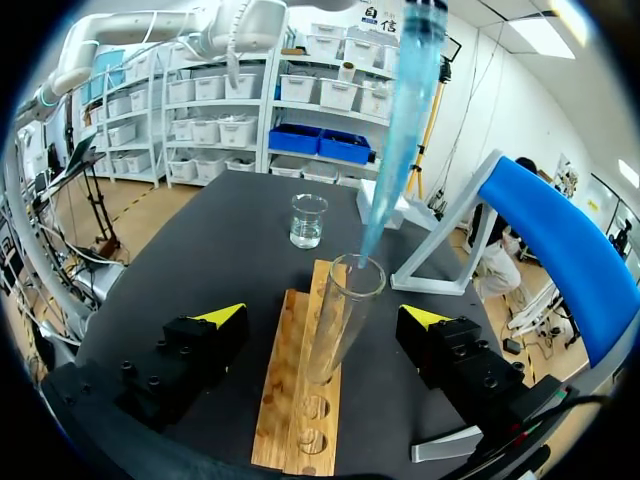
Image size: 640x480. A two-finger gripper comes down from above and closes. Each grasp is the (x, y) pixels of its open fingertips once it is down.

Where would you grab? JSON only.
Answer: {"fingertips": [[284, 214], [330, 221]]}

